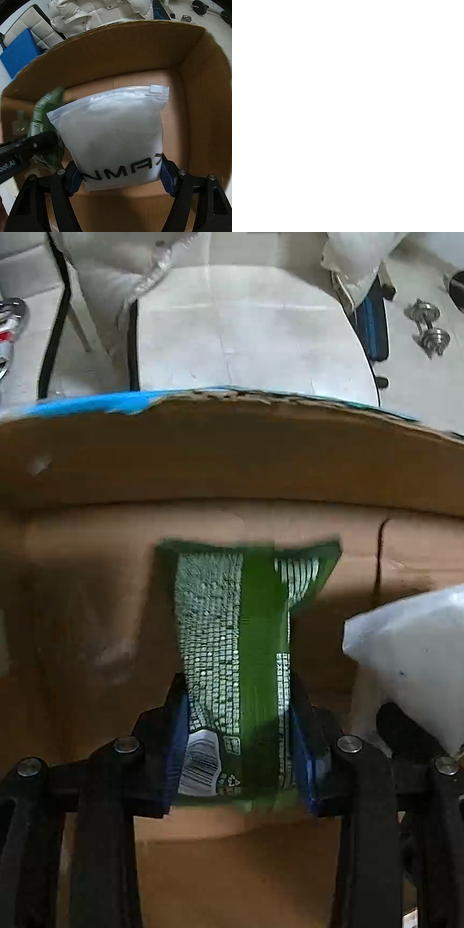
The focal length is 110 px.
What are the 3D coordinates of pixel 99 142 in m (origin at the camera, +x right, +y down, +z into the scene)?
(-0.011, 0.019, 0.074)

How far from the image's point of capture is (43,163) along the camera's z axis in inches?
3.89

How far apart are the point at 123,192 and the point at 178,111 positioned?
0.525 feet

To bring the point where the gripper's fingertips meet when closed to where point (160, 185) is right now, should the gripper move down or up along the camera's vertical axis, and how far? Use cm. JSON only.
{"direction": "down", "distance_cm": 7.2}

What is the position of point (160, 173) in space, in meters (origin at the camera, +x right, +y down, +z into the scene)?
(0.038, 0.049, 0.079)

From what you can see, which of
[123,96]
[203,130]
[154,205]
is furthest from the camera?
[154,205]

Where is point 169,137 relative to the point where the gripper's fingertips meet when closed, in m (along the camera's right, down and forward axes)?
(0.070, -0.012, 0.016)

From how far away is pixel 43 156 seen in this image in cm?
9.6

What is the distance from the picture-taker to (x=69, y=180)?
0.06m

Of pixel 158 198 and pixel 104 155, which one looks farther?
pixel 158 198

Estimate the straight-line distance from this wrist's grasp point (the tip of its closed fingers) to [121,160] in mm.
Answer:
54

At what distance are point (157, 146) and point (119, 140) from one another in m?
0.03

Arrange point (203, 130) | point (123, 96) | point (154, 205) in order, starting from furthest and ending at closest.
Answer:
1. point (154, 205)
2. point (203, 130)
3. point (123, 96)

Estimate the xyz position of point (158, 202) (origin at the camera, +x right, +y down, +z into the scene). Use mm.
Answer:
(75, 157, 142)

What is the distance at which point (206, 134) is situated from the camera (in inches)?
4.34

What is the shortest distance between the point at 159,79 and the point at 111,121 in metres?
0.11

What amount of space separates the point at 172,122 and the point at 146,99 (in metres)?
0.10

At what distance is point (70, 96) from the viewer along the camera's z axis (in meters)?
0.17

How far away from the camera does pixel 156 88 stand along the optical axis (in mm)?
75

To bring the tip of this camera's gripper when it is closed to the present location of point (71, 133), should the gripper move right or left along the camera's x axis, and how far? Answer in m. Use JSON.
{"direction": "left", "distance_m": 0.040}

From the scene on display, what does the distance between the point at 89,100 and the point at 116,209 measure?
206mm

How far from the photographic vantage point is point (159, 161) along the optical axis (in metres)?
0.07

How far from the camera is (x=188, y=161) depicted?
5.39 inches

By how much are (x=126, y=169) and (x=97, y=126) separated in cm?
3.9

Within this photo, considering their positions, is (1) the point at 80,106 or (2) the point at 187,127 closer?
(1) the point at 80,106

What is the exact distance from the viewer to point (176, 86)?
140 mm
